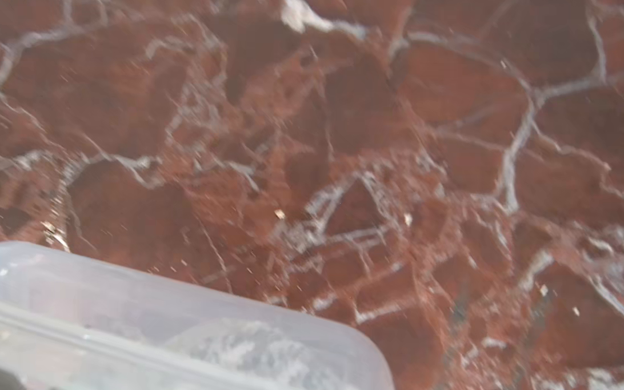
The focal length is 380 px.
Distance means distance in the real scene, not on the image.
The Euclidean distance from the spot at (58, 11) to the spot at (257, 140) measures 191 mm.
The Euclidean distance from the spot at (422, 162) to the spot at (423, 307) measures 98 mm.
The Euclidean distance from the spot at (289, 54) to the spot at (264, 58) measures 19 mm.
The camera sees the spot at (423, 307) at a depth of 289 mm.
